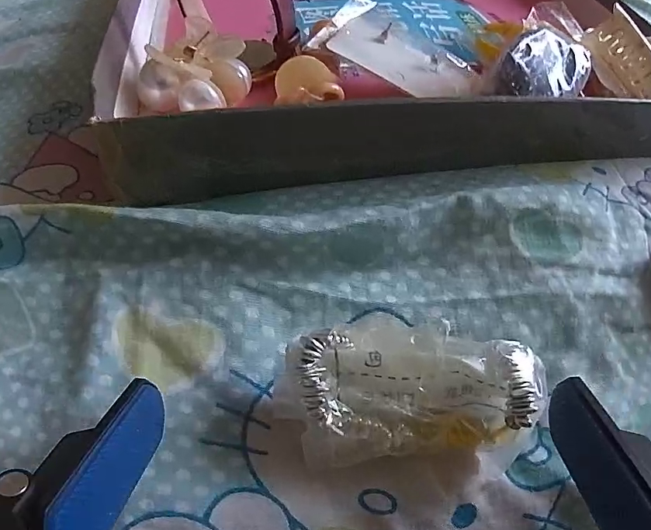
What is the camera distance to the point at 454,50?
0.231 metres

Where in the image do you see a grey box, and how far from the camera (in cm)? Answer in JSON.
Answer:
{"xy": [400, 150], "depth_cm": 16.1}

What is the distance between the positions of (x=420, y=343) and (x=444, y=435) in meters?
0.025

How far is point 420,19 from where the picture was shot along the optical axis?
0.244 m

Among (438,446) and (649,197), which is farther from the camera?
(649,197)

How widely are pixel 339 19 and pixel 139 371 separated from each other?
6.32 inches

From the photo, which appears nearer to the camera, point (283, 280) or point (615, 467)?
point (615, 467)

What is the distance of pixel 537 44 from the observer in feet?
0.528

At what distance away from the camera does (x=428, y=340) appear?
11.8 cm

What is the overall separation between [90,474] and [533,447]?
0.114 metres

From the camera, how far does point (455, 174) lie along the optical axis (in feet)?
0.574

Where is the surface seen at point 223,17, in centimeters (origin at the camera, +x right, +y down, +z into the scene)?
(-5.9, -13.8, 23.9)

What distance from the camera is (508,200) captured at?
0.155m

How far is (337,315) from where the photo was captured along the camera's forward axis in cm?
14.0

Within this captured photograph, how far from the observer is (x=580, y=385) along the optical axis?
3.76 inches

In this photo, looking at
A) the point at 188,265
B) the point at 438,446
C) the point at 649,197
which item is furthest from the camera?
the point at 649,197

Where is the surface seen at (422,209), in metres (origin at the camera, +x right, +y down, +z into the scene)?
(0.031, -0.018, 0.148)

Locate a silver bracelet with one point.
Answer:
(411, 401)

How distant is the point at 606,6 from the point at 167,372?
1.125 ft
